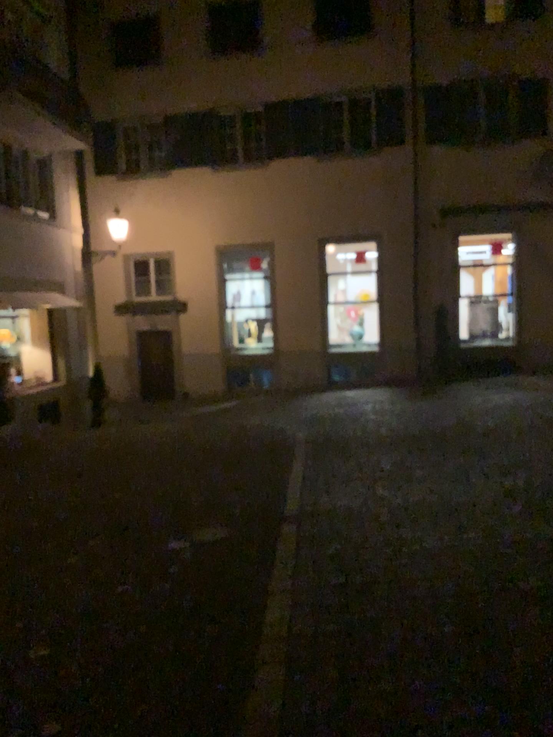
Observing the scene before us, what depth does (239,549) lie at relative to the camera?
15.6ft

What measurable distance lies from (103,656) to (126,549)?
1.65 meters

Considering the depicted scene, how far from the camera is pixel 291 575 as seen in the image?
416 centimetres

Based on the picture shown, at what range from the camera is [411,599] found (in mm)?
3680

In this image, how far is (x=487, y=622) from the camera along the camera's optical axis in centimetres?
332

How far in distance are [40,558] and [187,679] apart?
210 centimetres

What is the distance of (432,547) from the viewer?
14.7 ft

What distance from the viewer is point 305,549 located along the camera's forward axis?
464cm

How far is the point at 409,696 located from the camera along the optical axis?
2.66m

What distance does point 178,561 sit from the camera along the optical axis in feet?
14.9

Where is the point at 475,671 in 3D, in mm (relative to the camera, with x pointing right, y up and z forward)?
(914, -1419, 2848)

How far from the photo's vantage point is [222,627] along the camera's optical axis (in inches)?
135

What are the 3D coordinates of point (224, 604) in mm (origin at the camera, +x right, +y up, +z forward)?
(-303, -1464, 3734)

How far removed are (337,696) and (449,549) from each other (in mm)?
1949

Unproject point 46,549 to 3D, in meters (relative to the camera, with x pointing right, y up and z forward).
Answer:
(-1.74, -1.44, 4.73)
